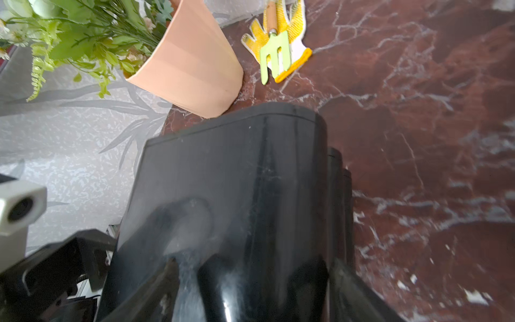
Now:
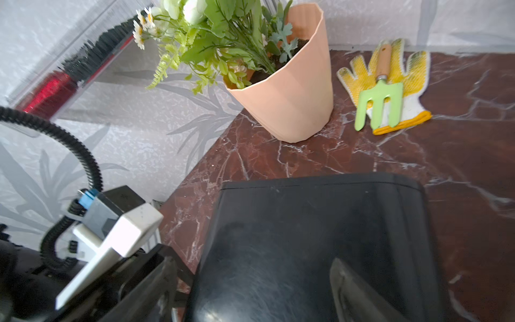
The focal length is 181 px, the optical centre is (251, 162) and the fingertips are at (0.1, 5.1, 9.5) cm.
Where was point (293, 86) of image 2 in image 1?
[184, 57]
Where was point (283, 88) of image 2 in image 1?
[175, 61]
